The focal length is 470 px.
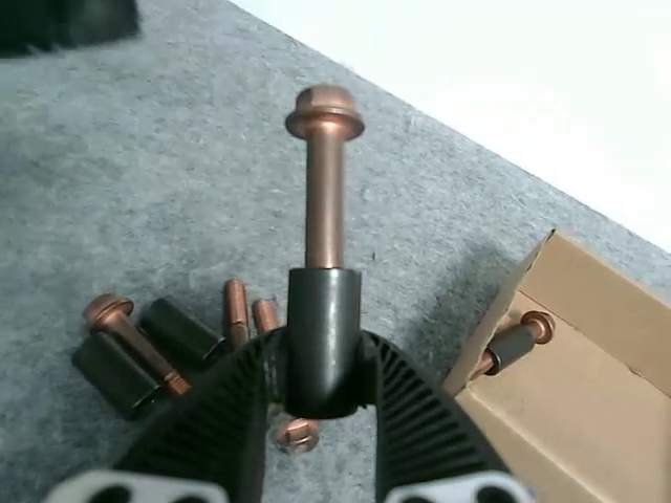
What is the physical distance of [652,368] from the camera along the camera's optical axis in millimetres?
290

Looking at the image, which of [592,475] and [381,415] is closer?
[381,415]

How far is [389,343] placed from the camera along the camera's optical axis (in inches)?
4.62

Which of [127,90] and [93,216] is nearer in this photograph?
[93,216]

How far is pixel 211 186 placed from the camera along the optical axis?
0.930ft

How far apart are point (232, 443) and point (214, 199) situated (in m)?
0.209

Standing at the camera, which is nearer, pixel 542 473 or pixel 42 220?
pixel 542 473

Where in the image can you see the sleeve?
(324, 309)

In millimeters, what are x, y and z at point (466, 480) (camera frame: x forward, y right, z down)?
(76, 19, 37)

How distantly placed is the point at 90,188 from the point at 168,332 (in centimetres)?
10.4

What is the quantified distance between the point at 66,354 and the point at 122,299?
0.029 m

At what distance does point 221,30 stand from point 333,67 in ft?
0.346

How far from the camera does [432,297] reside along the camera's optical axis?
0.934 ft

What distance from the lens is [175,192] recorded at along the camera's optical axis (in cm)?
26.9

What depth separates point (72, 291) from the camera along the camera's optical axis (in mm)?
207

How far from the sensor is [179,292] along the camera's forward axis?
0.225 metres

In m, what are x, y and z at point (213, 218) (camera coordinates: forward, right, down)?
(0.265, -0.076, -0.019)

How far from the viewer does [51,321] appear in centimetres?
19.5
